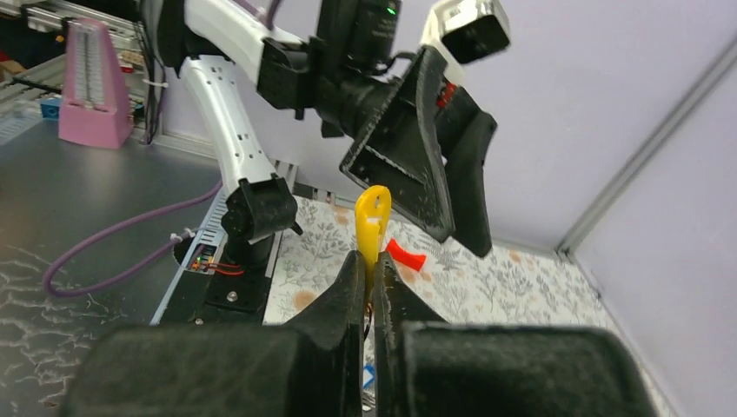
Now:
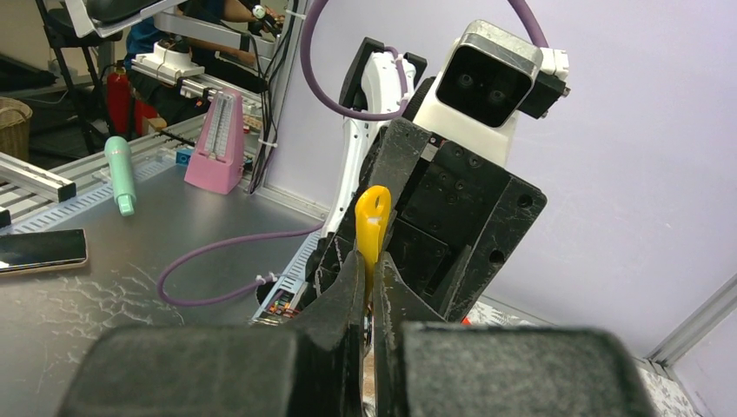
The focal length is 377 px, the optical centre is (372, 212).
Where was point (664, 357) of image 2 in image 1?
[567, 246]
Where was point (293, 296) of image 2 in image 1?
[215, 249]
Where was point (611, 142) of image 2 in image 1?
[517, 51]
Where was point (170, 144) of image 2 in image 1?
[30, 95]
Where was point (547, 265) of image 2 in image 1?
hidden
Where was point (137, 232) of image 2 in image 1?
[10, 207]
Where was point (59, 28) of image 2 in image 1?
out of view
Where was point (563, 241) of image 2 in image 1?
hidden
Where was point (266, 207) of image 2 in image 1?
[170, 157]
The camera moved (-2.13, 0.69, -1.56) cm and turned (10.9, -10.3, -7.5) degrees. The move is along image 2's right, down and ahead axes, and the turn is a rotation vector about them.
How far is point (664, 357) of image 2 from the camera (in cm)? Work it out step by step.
Same point in image 1: (567, 246)
Lens distortion: small
With the camera's turn undone = (567, 246) rotated by (-10.9, 10.3, 7.5) degrees = (662, 365)
Disparity in y = 365 - 357 = 8 px, too small to triangulate
Depth ≈ 85.8 cm
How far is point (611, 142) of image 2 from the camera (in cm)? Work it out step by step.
Same point in image 1: (517, 51)
Lens distortion: small
With the camera's turn undone = (517, 51) rotated by (-10.9, 10.3, 7.5) degrees = (607, 144)
Disparity in x = 607 - 611 = -4 px, too small to triangulate
Depth ≈ 69.7 cm
